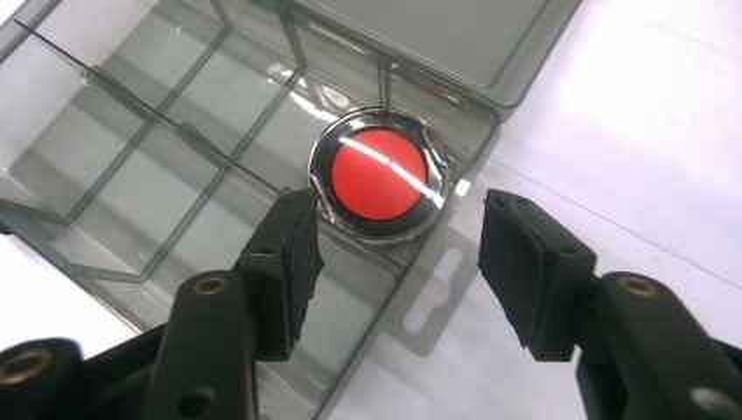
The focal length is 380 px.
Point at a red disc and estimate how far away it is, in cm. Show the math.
Pixel: (377, 170)
Edge pixels: (331, 175), (426, 175)
Size in the image = 426 - 331 = 95 px
Physical size ≈ 4.0 cm
Depth = focal length · physical size / size in the image = 380 · 4.0 / 95 = 16.0 cm
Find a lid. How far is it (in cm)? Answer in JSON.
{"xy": [483, 39], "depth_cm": 18.6}
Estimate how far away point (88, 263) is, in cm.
17.1
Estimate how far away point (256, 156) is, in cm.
17.7
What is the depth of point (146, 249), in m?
0.17
